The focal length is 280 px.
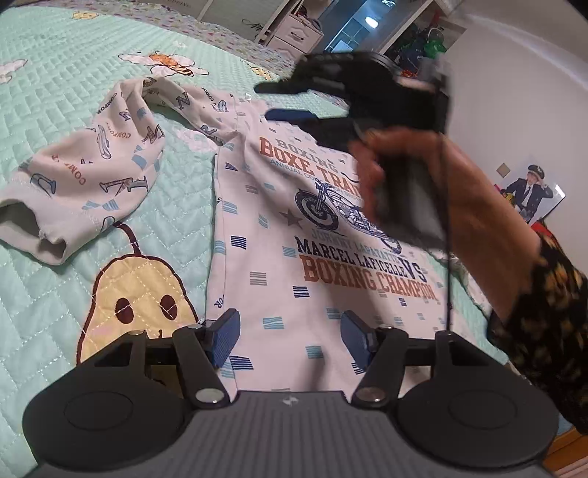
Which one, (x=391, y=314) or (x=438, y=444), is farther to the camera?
(x=391, y=314)

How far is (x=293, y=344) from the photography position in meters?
0.160

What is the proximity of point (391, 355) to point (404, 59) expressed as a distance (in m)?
3.093

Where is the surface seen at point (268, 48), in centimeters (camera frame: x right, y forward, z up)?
(-11.5, 122.1, 111.4)

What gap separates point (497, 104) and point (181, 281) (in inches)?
96.04

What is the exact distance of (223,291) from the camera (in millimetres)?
157

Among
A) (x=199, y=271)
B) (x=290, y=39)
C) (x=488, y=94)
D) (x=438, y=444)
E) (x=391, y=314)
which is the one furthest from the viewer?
(x=290, y=39)

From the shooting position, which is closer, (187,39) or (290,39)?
(187,39)

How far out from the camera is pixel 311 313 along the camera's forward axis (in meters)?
0.185

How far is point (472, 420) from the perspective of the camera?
4.2cm

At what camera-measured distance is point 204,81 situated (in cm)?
38.4

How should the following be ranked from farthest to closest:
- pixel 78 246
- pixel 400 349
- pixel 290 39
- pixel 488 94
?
1. pixel 290 39
2. pixel 488 94
3. pixel 78 246
4. pixel 400 349

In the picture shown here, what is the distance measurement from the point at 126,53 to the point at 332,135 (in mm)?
392

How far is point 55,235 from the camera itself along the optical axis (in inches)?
3.90

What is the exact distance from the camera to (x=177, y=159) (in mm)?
215

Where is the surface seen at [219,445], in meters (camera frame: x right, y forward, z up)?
(-0.014, 0.043, -0.039)

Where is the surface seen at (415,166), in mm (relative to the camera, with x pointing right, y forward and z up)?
(85, 164, 56)

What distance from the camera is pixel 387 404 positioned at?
0.055 m

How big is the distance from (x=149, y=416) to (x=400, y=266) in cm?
32.0

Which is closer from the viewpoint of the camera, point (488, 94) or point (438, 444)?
point (438, 444)

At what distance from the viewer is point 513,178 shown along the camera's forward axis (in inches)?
54.49

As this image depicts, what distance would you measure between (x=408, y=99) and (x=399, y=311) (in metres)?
0.195

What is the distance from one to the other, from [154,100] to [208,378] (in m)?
0.282
